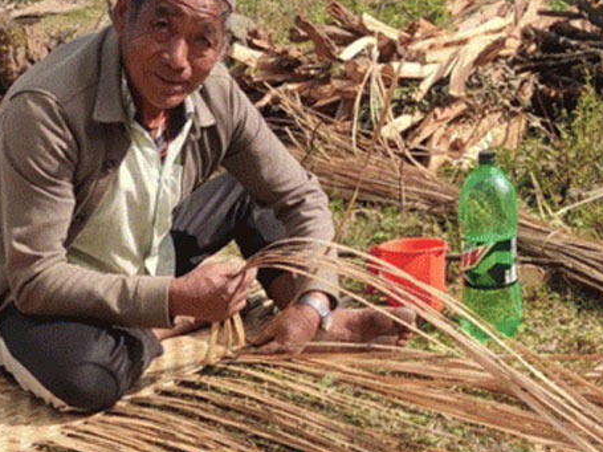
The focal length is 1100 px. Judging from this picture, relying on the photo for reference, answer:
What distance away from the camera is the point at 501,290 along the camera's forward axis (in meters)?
2.79

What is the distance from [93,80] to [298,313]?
659mm

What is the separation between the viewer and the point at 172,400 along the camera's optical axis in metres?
2.24

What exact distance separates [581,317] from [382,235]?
81 centimetres

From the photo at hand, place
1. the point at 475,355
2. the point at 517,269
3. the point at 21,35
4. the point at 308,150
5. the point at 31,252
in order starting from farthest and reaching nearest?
the point at 21,35 > the point at 308,150 > the point at 517,269 > the point at 31,252 > the point at 475,355

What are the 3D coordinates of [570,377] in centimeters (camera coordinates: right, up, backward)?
(47, -27, -196)

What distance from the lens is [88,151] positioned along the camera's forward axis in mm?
2178

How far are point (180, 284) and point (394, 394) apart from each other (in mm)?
465

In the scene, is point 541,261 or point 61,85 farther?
point 541,261

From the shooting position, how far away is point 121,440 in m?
2.07

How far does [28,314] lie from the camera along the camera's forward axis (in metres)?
2.26

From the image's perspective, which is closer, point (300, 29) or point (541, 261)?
point (541, 261)

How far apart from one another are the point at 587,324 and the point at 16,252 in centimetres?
154

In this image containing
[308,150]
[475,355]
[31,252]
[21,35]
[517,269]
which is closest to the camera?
[475,355]

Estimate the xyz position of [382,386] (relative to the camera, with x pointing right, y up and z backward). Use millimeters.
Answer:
(157, -312, -2139)

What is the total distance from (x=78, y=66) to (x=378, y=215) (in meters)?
1.69

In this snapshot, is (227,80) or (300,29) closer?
(227,80)

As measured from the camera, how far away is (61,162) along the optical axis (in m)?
2.13

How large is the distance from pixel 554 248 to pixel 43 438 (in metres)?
1.61

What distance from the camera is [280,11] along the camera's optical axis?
27.1ft

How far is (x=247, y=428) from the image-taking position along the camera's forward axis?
2069mm

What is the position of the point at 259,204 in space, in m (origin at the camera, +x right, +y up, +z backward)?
(-0.11, 0.05, -2.74)

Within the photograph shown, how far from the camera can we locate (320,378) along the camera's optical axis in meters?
2.32
